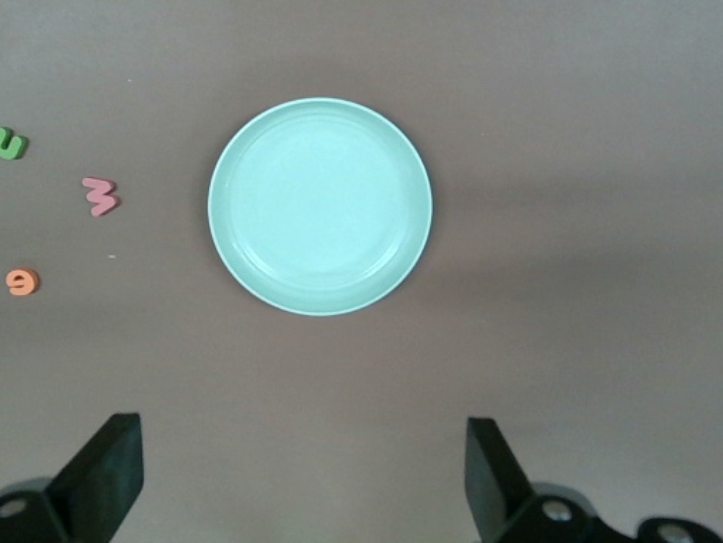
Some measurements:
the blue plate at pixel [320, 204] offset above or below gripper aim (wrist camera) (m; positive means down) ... -0.042
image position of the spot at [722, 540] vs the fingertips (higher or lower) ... lower
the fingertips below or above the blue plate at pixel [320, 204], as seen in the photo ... below
